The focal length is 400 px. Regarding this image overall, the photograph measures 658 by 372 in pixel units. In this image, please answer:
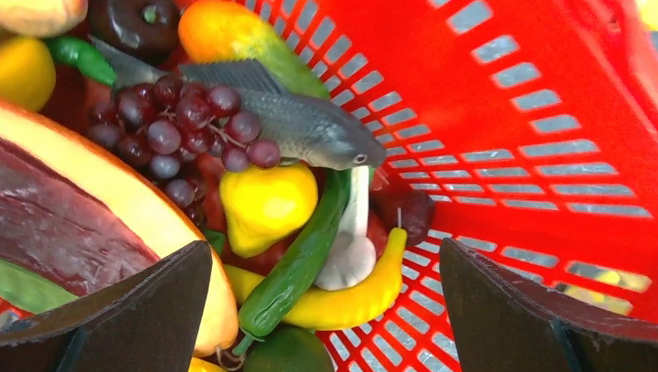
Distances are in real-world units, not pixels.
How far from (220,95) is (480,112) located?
0.156 meters

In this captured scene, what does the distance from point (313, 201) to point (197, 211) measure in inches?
3.41

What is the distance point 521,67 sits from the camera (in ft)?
0.570

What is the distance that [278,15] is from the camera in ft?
0.928

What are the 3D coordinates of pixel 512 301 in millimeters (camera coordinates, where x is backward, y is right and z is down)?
(-88, 42, 26)

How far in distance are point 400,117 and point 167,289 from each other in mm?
202

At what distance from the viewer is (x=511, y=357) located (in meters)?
0.089

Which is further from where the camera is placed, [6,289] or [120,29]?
[120,29]

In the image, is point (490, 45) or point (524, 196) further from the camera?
point (524, 196)

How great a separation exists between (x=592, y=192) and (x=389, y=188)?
163 millimetres

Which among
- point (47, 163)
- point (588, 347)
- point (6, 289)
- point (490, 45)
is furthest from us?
point (6, 289)

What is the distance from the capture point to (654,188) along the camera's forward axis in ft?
0.570

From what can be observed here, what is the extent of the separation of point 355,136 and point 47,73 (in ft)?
0.628

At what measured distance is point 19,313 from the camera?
9.92 inches

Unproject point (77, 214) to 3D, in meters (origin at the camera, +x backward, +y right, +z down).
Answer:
(-0.218, -0.140, 0.016)

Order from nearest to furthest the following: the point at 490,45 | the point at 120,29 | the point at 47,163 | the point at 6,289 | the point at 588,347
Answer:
the point at 588,347 < the point at 490,45 < the point at 47,163 < the point at 6,289 < the point at 120,29

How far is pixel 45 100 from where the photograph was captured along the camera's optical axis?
0.765ft

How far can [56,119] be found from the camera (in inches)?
10.93

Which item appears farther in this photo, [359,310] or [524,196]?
[359,310]

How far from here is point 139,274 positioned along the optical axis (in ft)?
0.352

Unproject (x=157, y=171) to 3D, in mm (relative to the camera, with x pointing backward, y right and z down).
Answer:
(-259, -112, -9)

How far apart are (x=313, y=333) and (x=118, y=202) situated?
162 millimetres

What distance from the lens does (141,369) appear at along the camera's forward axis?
92mm
